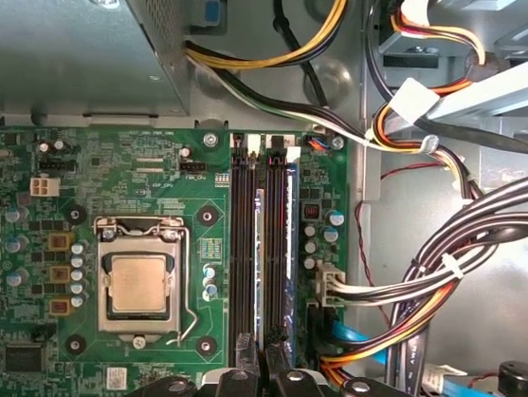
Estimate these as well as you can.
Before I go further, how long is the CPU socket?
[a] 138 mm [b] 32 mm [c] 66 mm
c
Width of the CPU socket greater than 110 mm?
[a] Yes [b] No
b
